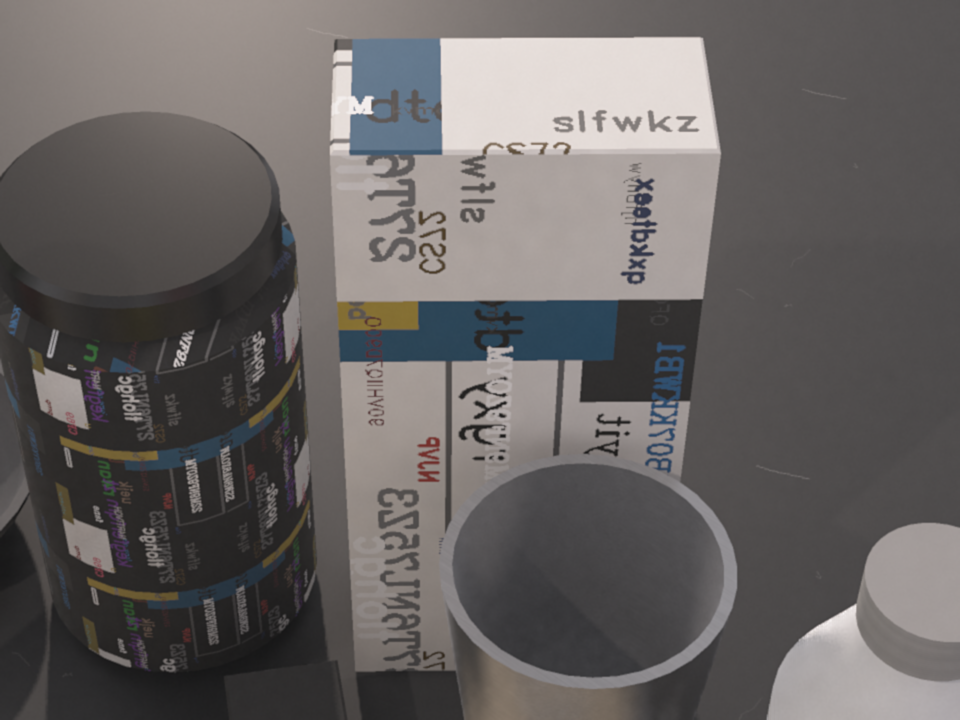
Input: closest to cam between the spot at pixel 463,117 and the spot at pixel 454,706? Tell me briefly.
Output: Should be the spot at pixel 463,117.
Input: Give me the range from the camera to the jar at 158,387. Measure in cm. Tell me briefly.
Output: 50.0 cm or so.
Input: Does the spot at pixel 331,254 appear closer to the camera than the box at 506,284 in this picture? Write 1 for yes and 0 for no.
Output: 0
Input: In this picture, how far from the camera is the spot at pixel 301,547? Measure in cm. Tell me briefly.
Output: I'd say 58.1 cm.
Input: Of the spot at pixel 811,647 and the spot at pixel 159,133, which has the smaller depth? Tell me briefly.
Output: The closer one is the spot at pixel 811,647.
